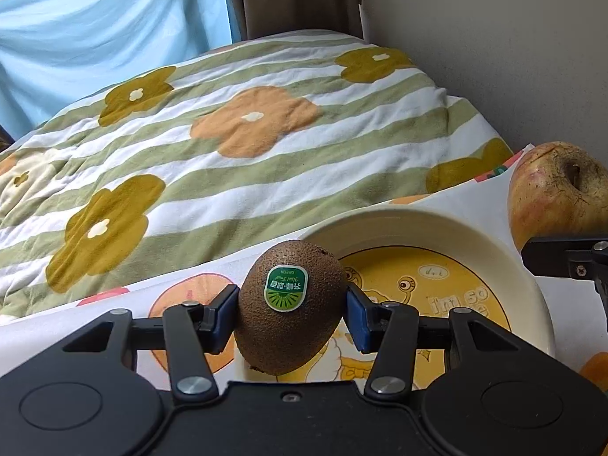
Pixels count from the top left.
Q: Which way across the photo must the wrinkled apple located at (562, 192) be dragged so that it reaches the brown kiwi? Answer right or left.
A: left
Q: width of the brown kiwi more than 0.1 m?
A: No.
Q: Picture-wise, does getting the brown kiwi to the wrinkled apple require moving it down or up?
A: up
